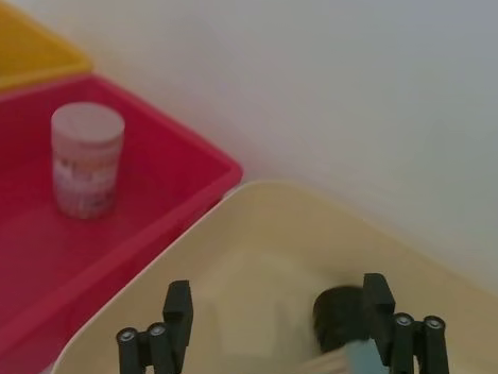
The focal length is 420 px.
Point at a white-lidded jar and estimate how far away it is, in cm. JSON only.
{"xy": [87, 130], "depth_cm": 29.1}
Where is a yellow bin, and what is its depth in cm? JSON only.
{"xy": [17, 52], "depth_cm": 42.8}
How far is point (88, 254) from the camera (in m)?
0.32
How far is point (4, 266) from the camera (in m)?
0.29
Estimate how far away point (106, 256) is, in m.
0.24
